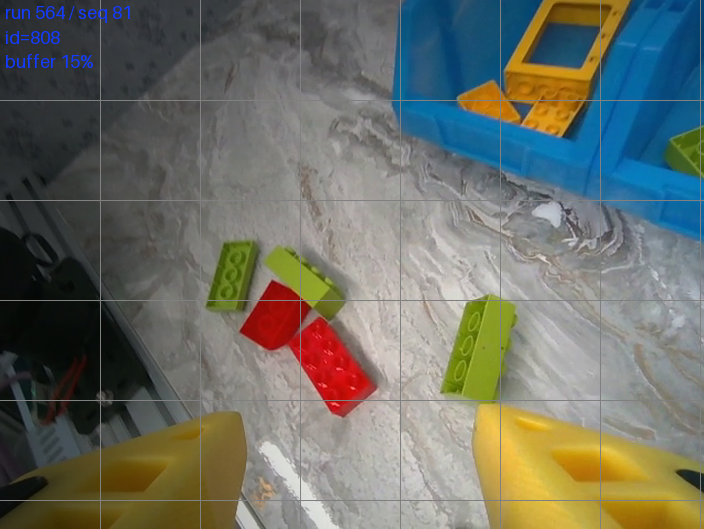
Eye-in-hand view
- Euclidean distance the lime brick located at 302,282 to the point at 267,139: 20.1 cm
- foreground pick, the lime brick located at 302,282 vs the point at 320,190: the lime brick located at 302,282
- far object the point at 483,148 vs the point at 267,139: the point at 267,139
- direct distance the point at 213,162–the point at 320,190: 14.4 cm
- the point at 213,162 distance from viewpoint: 46.1 cm
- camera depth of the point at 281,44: 51.7 cm
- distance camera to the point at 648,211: 25.6 cm
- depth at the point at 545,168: 28.1 cm
